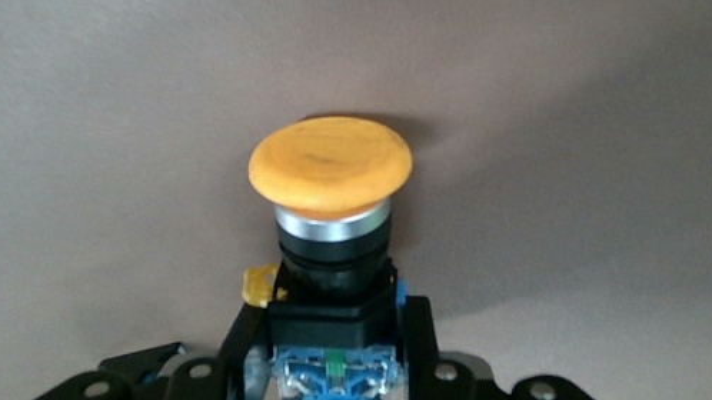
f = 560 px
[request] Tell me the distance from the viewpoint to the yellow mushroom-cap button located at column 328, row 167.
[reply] Roughly 12.7 cm from the viewpoint.
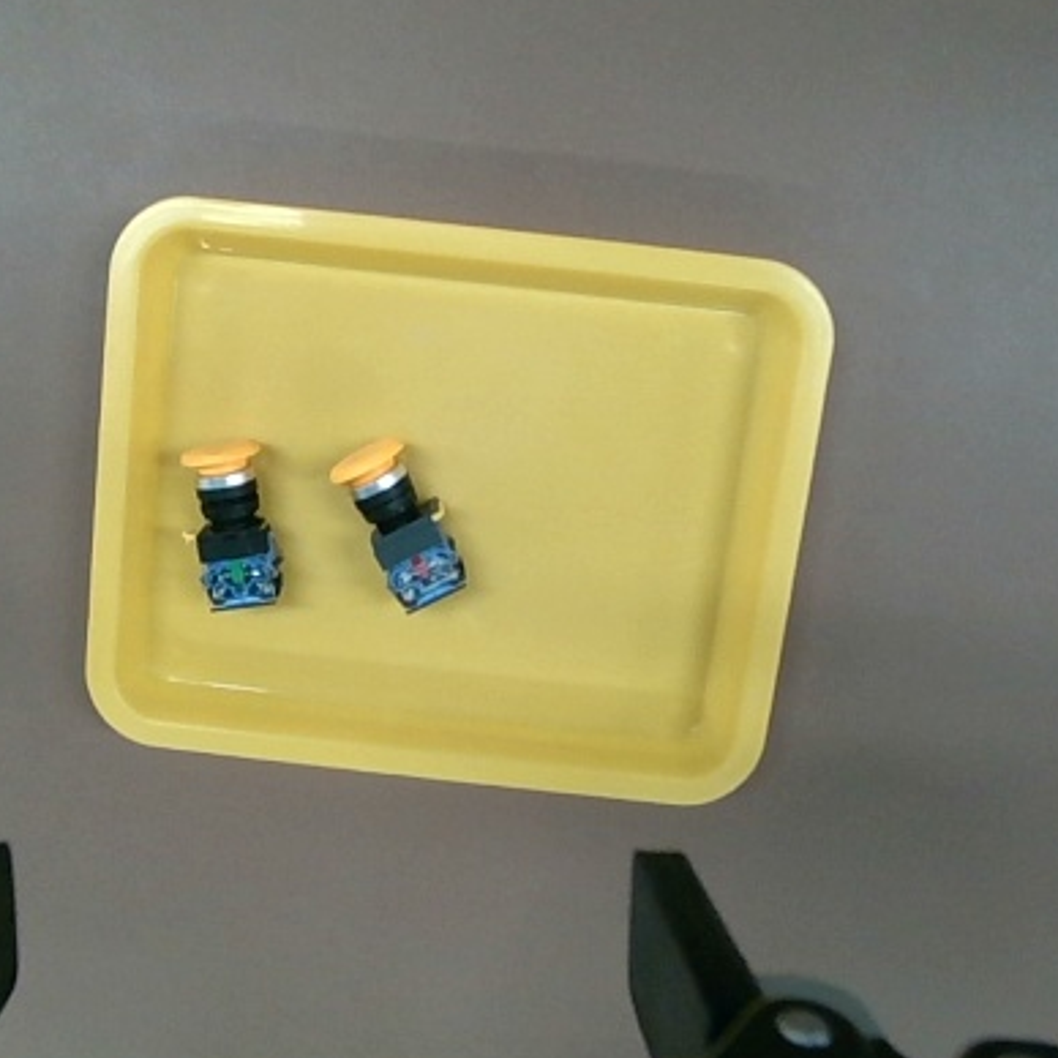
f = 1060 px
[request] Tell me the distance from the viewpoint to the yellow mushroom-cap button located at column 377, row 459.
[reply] Roughly 49.0 cm from the viewpoint.
